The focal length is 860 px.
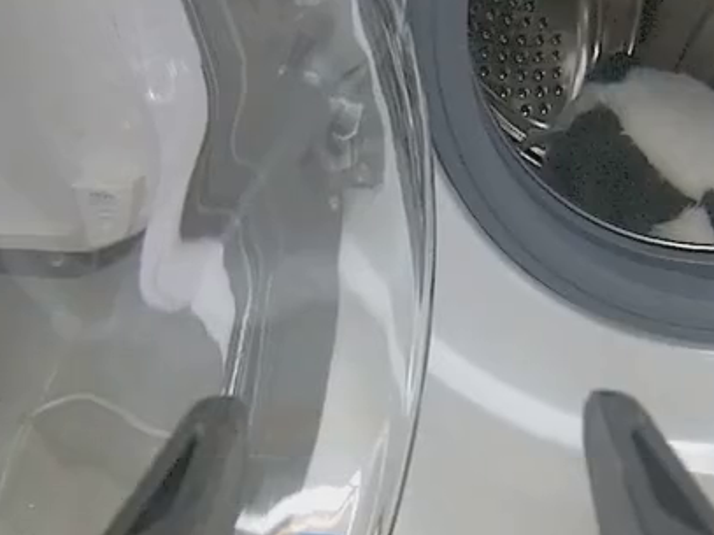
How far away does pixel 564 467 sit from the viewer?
0.506 meters

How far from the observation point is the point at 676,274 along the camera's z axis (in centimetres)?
48.1

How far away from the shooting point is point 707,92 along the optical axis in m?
0.655

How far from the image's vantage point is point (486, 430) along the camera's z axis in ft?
1.665

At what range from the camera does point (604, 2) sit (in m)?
0.744

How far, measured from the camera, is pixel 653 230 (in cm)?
62.3

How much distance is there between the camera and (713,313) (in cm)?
45.5

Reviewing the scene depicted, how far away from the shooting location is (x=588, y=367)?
19.15 inches

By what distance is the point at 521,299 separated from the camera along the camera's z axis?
479mm
